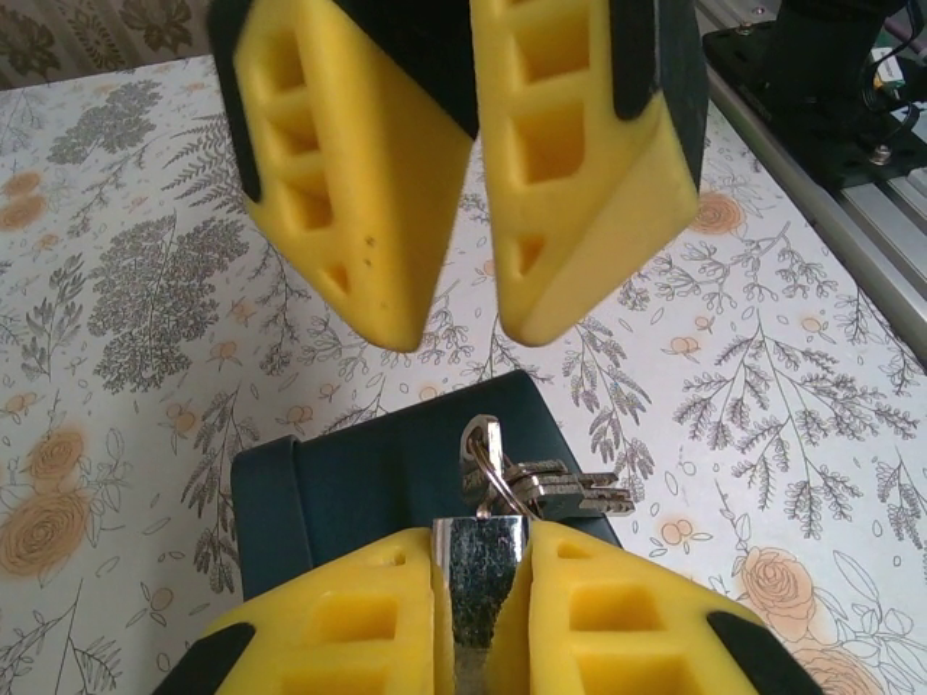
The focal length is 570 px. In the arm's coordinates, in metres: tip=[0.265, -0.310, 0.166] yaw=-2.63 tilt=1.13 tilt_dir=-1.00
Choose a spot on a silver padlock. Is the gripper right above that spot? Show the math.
Silver padlock: at (478, 587)
Going straight down, the gripper lands at: (479, 554)
Offset right in the picture ~ 0.001 m
Offset up in the picture ~ -0.009 m
Picture right, in the arm's axes = (cos(yaw), sin(yaw)) = (cos(-2.63), sin(-2.63)) = (-0.872, -0.490)
Picture up, in the arm's axes = (-sin(yaw), cos(yaw)) = (0.490, -0.872)
Move = offset right * picture right + offset up * picture up = 0.001 * (-0.872, -0.490) + (-0.009) * (0.490, -0.872) = (-0.005, 0.007) m
New position = tip + move = (0.265, -0.310) + (-0.005, 0.007) = (0.260, -0.303) m
Distance to move = sqrt((-0.005)**2 + 0.007**2) = 0.009 m
Lined up (within 0.02 m)? 0.009 < 0.02, so yes
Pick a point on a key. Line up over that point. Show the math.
Key: at (488, 442)
Going straight down, the gripper lands at: (479, 554)
Offset right in the picture ~ 0.003 m
Offset up in the picture ~ 0.016 m
Picture right, in the arm's axes = (cos(yaw), sin(yaw)) = (cos(-2.63), sin(-2.63)) = (-0.872, -0.490)
Picture up, in the arm's axes = (-sin(yaw), cos(yaw)) = (0.490, -0.872)
Move = offset right * picture right + offset up * picture up = 0.003 * (-0.872, -0.490) + 0.016 * (0.490, -0.872) = (0.005, -0.015) m
New position = tip + move = (0.265, -0.310) + (0.005, -0.015) = (0.270, -0.325) m
Distance to move = sqrt(0.005**2 + (-0.015)**2) = 0.016 m
Lined up already (within 0.02 m)? 0.016 < 0.02, so yes
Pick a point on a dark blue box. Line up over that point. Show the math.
Dark blue box: at (362, 485)
Going straight down, the gripper lands at: (479, 554)
Offset right in the picture ~ -0.028 m
Offset up in the picture ~ 0.023 m
Picture right, in the arm's axes = (cos(yaw), sin(yaw)) = (cos(-2.63), sin(-2.63)) = (-0.872, -0.490)
Picture up, in the arm's axes = (-sin(yaw), cos(yaw)) = (0.490, -0.872)
Move = offset right * picture right + offset up * picture up = -0.028 * (-0.872, -0.490) + 0.023 * (0.490, -0.872) = (0.036, -0.006) m
New position = tip + move = (0.265, -0.310) + (0.036, -0.006) = (0.301, -0.316) m
Distance to move = sqrt(0.036**2 + (-0.006)**2) = 0.036 m
Lined up already (within 0.02 m)? 0.036 >= 0.02, so no
